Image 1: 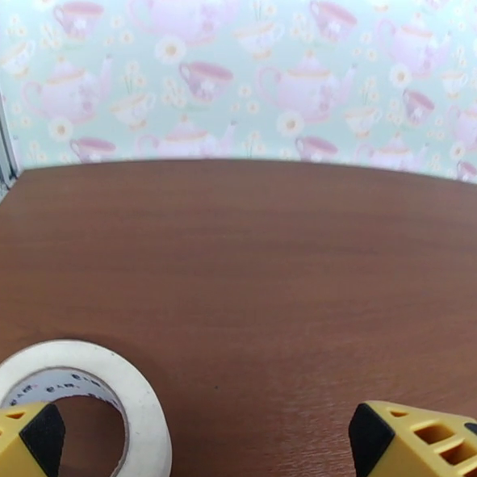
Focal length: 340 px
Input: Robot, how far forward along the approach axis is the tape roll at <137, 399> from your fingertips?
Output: approximately 4.9cm
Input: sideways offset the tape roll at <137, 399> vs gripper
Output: left by 4.0cm
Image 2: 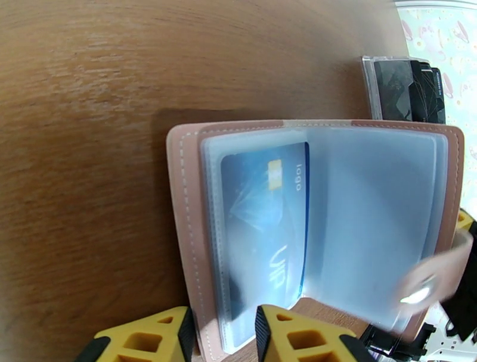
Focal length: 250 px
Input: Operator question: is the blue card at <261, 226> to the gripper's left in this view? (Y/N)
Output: N
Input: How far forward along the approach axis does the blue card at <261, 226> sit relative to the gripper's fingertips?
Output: approximately 1.7cm
